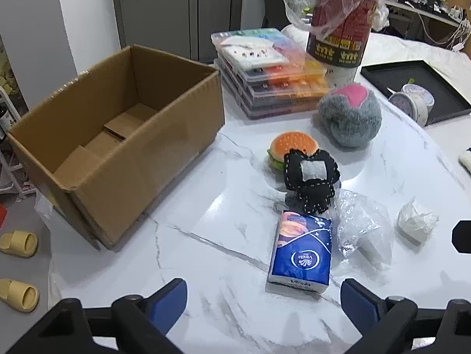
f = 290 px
Q1. To make the crumpled white wad's bounding box enclose the blue tissue pack as well, do you extend it on the right or left side?
A1. Left

Q2. Which direction, right or left in the image, do you nudge the crumpled white wad to move it nearer the soft toy burger?
A2. Left

Q3. To push the wrapped red tub located at (340, 27) off the farther of the photo's left and right edges, which side of it do I poke, left or right?
A3. Right

